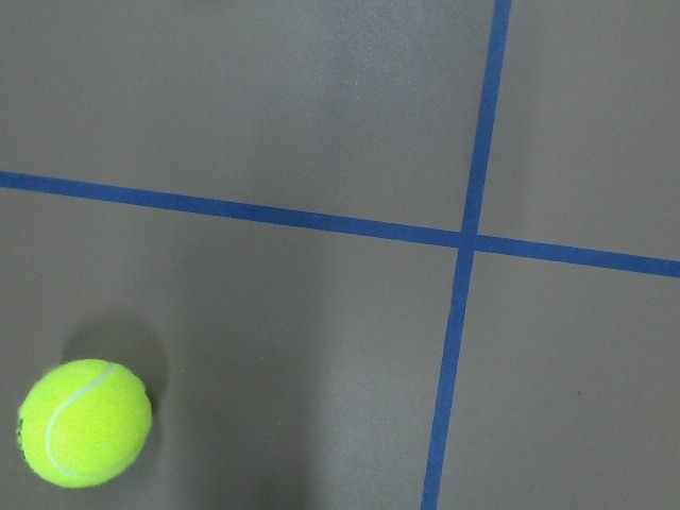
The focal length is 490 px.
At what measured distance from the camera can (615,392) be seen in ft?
1.003

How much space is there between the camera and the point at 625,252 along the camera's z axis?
0.995ft

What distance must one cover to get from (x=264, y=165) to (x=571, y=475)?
0.275 m

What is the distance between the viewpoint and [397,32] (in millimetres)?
303

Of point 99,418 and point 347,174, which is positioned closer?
point 99,418

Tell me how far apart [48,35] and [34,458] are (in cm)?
25.2

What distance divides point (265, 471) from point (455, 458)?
0.398 ft

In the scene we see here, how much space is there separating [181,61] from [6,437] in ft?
0.882

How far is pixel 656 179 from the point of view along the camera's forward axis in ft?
0.988

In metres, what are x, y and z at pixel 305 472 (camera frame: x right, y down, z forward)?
(-0.022, 0.140, 0.313)

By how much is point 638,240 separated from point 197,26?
30.5 centimetres

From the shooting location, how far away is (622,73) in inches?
11.80

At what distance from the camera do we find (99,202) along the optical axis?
31.1cm

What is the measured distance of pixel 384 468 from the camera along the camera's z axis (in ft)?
1.021

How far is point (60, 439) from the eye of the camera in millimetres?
251

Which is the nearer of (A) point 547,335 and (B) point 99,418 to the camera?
(B) point 99,418

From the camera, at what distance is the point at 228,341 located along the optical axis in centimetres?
31.1

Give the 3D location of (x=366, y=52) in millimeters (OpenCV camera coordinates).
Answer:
(16, -125, 304)

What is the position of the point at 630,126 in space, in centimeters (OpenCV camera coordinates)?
(17.9, -7.8, 30.1)

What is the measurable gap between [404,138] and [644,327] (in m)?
0.190
